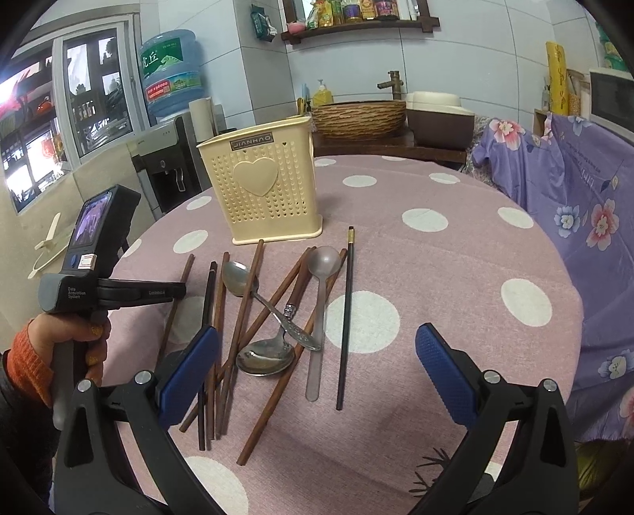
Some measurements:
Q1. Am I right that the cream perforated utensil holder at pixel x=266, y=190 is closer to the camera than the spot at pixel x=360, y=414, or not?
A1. no

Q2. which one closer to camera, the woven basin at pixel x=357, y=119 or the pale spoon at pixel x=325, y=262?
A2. the pale spoon

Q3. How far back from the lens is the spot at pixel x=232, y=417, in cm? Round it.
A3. 15 cm

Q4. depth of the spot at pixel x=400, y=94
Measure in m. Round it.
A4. 0.88 m

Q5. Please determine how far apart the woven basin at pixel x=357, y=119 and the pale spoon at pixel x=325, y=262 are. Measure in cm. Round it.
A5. 68 cm

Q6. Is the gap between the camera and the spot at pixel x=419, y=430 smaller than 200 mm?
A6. yes

